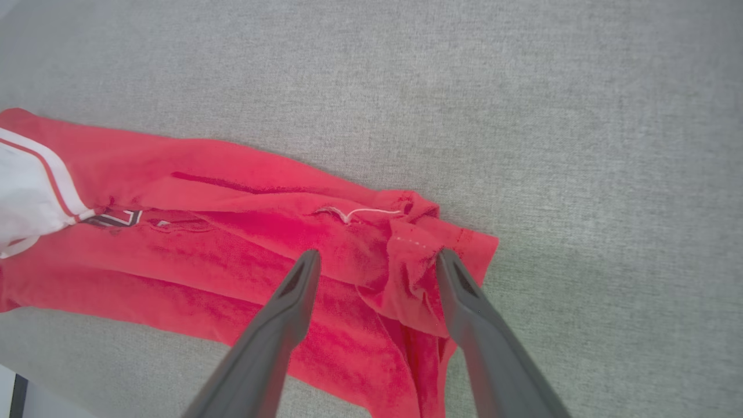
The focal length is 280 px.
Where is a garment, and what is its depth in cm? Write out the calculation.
Pixel: (158, 227)
Endpoints: (203, 337), (256, 150)
Size in the image = √((256 - 203)² + (337 - 150)²) = 194 px
True size ≈ 11.9 cm
Depth = focal length × true size / size in the image = 280 × 11.9 / 194 = 17.2 cm
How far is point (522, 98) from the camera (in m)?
0.16
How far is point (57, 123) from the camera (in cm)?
24.6
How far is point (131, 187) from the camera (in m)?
0.20
